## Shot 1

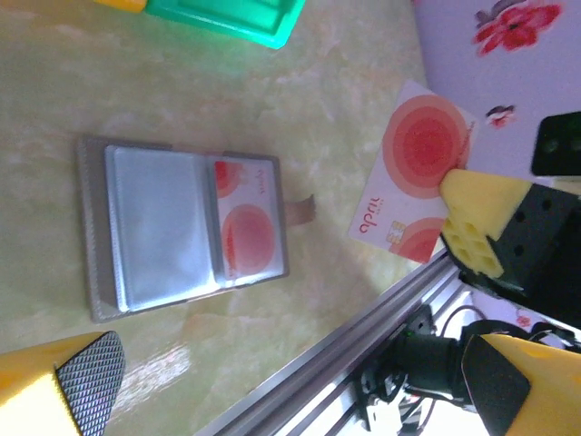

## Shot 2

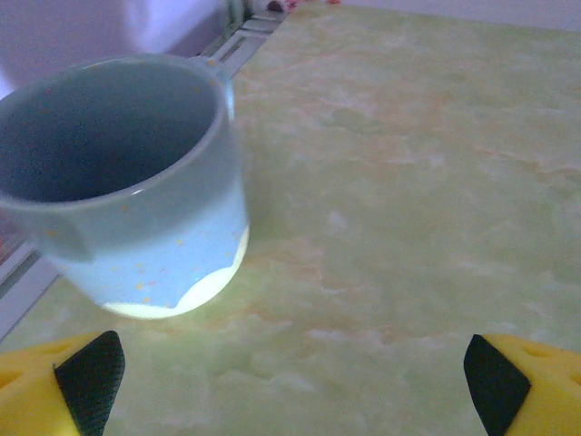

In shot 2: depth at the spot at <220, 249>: 15.4 centimeters
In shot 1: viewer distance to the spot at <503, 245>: 17.6 centimeters
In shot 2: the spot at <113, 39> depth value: 31.0 centimeters
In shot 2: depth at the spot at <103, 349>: 9.1 centimeters
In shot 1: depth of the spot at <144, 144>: 22.5 centimeters
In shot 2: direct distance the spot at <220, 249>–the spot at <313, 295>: 5.7 centimeters
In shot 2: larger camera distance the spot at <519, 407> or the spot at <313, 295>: the spot at <313, 295>
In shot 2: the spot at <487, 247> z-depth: 19.8 centimeters
